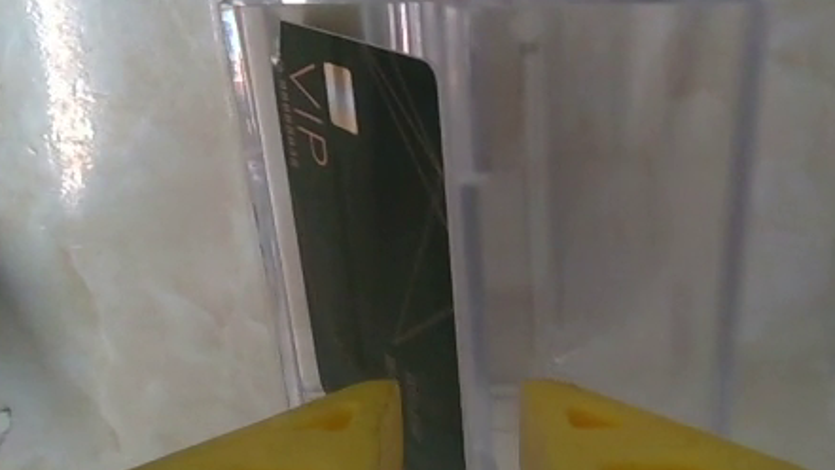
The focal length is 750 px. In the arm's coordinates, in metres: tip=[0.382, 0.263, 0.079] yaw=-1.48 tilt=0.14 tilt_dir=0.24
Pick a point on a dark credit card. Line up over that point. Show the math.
Dark credit card: at (372, 241)
Spot straight below the gripper: (463, 321)
Error right in the picture ≈ -0.015 m
Error up in the picture ≈ 0.007 m
Picture right, in the arm's axes = (cos(yaw), sin(yaw)) = (cos(-1.48), sin(-1.48)) = (0.091, -0.996)
Picture up, in the arm's axes = (-sin(yaw), cos(yaw)) = (0.996, 0.091)
Move = error right * picture right + error up * picture up = -0.015 * (0.091, -0.996) + 0.007 * (0.996, 0.091) = (0.006, 0.016) m
Goal = tip + move = (0.382, 0.263) + (0.006, 0.016) = (0.388, 0.279) m
Length of the move = sqrt(0.006^2 + 0.016^2) = 0.017 m
Lined up before the move (within 0.02 m)? 0.017 < 0.02, so yes
